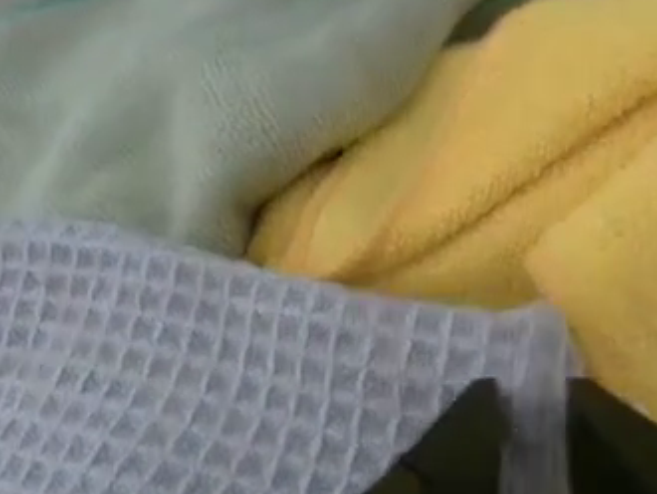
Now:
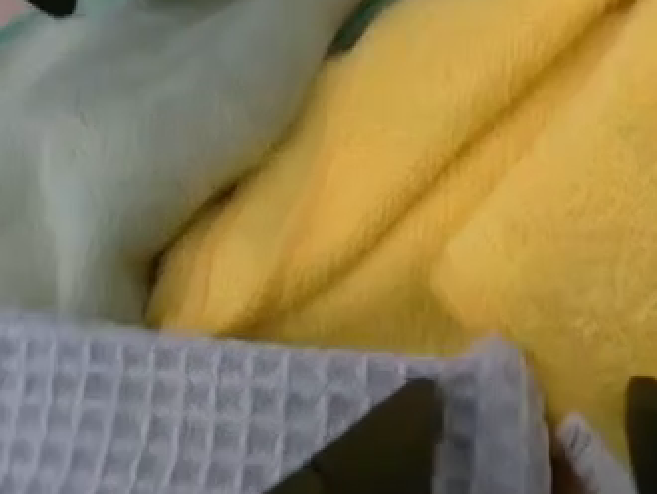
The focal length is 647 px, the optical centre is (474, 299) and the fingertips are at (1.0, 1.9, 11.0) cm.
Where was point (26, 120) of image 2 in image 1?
[157, 58]
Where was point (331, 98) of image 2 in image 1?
[453, 84]
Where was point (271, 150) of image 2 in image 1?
[378, 126]
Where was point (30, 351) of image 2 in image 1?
[126, 269]
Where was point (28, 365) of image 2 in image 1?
[123, 281]
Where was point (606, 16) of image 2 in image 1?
out of view
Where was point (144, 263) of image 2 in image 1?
[250, 209]
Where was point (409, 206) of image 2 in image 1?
[512, 193]
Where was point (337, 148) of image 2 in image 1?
[453, 129]
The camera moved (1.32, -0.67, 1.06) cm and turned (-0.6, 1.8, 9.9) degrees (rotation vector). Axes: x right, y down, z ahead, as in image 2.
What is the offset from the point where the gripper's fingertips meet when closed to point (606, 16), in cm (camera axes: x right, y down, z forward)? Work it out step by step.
In image 1: out of view, so can't triangulate
Estimated depth ≈ 13.1 cm
Right of the camera = (x - centre x) * depth / focal length = (606 - 474) * 13.1 / 647 = 2.7 cm
Down from the camera = (y - centre y) * depth / focal length = (16 - 299) * 13.1 / 647 = -5.7 cm
Offset = (right, down, depth) - fingertips = (2.7, -5.7, 13.1) - (1.0, 1.9, 11.0) = (1.7, -7.6, 2.1) cm
Would closing now pinch that exact spot? no
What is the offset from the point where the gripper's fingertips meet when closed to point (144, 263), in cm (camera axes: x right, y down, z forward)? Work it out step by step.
In image 1: (250, 209)
Lens distortion: small
Without the rotation = (250, 209) rotated by (0.6, -1.8, -9.9) degrees = (214, 243)
Parallax in x = 214 - 144 = 70 px
Pixels from centre = 214 - 474 = -260 px
Depth = (focal length * move right - pixels from centre * move ahead) / parallax = (647 * 1.32 - (-260) * 1.06) / 70 = (854.04 - (-275.6)) / 70 = 1129.64 / 70 = 16.1 cm
Right of the camera = (x - centre x) * depth / focal length = (144 - 474) * 16.1 / 647 = -8.2 cm
Down from the camera = (y - centre y) * depth / focal length = (263 - 299) * 16.1 / 647 = -0.9 cm
Offset = (right, down, depth) - fingertips = (-8.2, -0.9, 16.1) - (1.0, 1.9, 11.0) = (-9.2, -2.8, 5.1) cm
Would closing now pinch that exact spot? no
